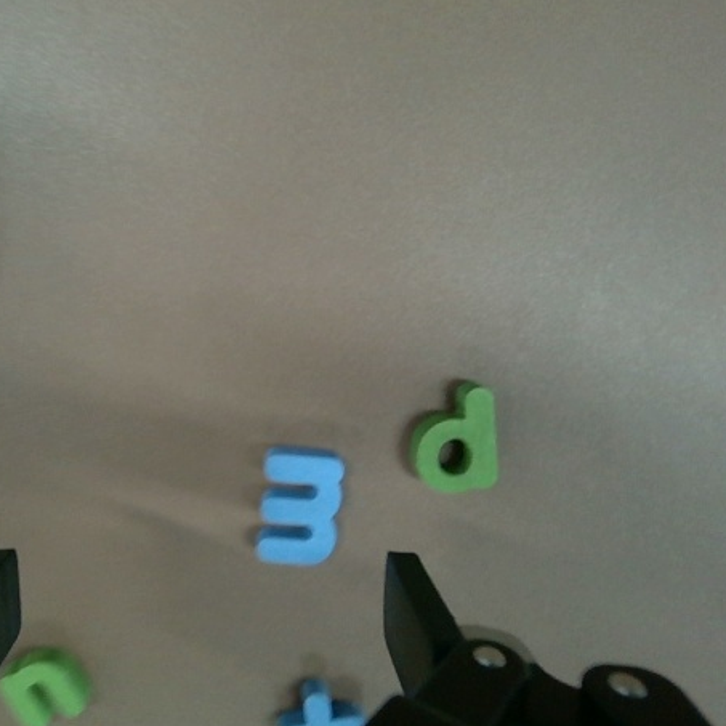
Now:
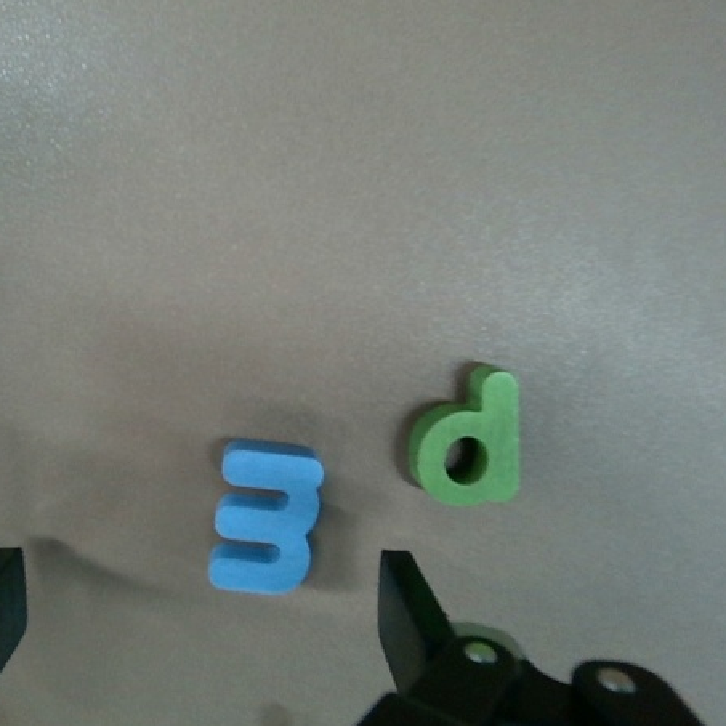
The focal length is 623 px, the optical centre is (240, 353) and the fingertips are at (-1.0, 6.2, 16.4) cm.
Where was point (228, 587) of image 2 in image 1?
[273, 560]
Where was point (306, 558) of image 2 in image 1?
[333, 536]
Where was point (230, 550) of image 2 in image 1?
[273, 531]
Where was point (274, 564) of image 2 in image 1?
[308, 542]
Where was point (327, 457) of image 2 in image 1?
[346, 457]
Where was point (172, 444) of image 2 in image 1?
[225, 449]
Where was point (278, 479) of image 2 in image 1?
[308, 477]
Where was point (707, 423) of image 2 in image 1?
[652, 421]
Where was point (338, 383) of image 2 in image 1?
[353, 400]
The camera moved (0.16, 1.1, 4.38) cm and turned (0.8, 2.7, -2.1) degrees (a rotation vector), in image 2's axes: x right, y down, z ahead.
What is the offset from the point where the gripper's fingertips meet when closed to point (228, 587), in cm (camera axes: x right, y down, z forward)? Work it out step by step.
Match in image 1: (273, 560)
Lens distortion: small
Without the rotation = (273, 560) rotated by (-0.8, -2.7, 2.1) degrees = (236, 570)
Disparity in y = 570 - 587 = -17 px
Pixels from centre = 570 - 353 = 217 px
Depth = (focal length * move down - pixels from centre * move ahead) / disparity = (623 * 1.1 - 217 * 4.38) / (-17) = (685.3 - 950.46) / (-17) = -265.16 / (-17) = 15.6 cm
Right of the camera = (x - centre x) * depth / focal length = (228 - 240) * 15.6 / 623 = -0.3 cm
Down from the camera = (y - centre y) * depth / focal length = (587 - 353) * 15.6 / 623 = 5.9 cm
From the fingertips = (right, down, depth) - fingertips = (-0.3, 5.9, 15.6) - (-1.0, 6.2, 16.4) = (0.7, -0.3, -0.8) cm
Between the fingers? yes
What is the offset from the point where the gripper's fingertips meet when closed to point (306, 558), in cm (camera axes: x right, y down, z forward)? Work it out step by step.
Match in image 1: (333, 536)
Lens distortion: small, but there's too little parallax to triangulate reliably
Depth by eye ~ 15.1 cm
Right of the camera = (x - centre x) * depth / focal length = (306 - 240) * 15.1 / 623 = 1.6 cm
Down from the camera = (y - centre y) * depth / focal length = (558 - 353) * 15.1 / 623 = 5.0 cm
From the fingertips = (right, down, depth) - fingertips = (1.6, 5.0, 15.1) - (-1.0, 6.2, 16.4) = (2.6, -1.2, -1.3) cm
Between the fingers? maybe
